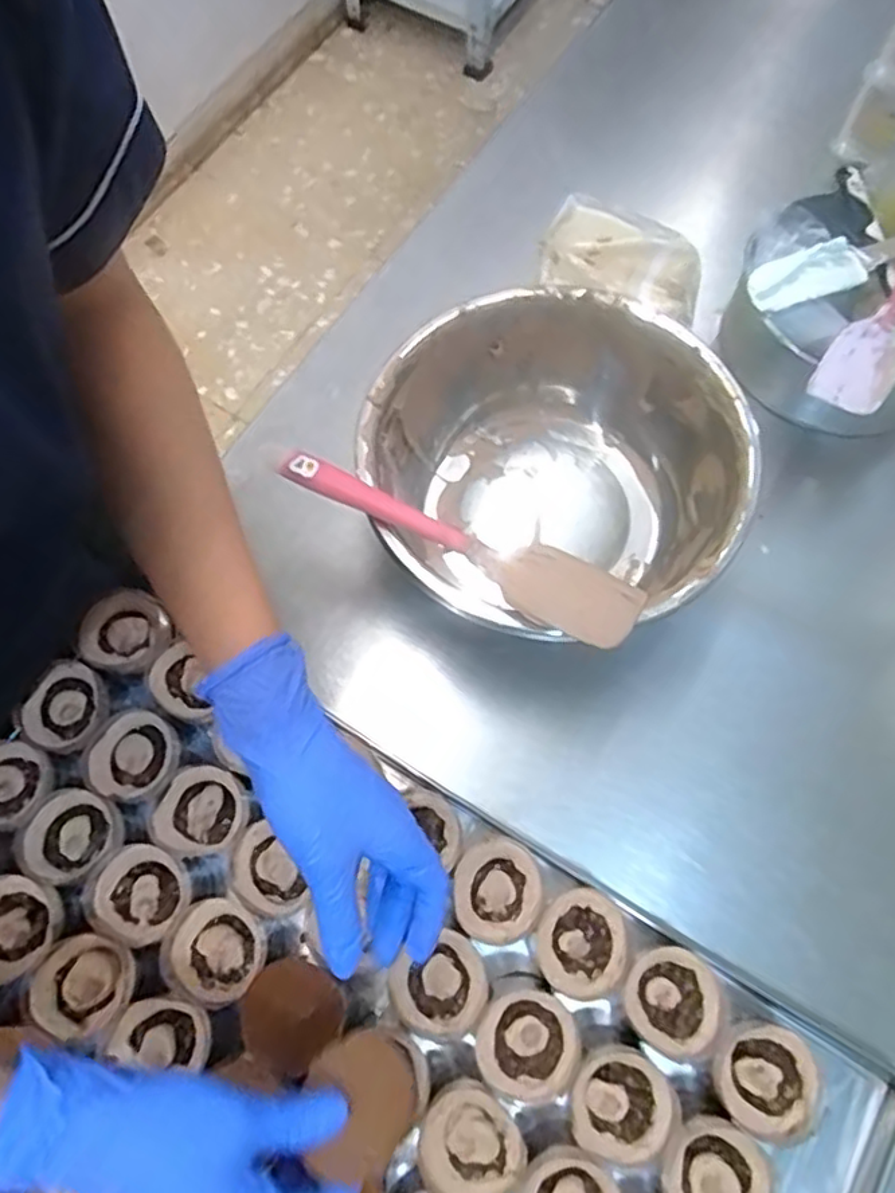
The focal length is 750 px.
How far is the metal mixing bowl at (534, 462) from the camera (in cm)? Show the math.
Edges: (355, 462), (760, 462)
Physical size: about 30.9 cm
Size in the image = 760 - 355 = 405 px
Distance = focal length * physical size / size in the image = 750 * 30.9 / 405 = 57.2 cm
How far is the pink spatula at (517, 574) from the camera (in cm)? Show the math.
Edges: (281, 462), (634, 627)
Physical size: about 25.3 cm
Size in the image = sqrt((634 - 281)^2 + (627 - 462)^2) = 390 px
Distance = focal length * physical size / size in the image = 750 * 25.3 / 390 = 48.7 cm
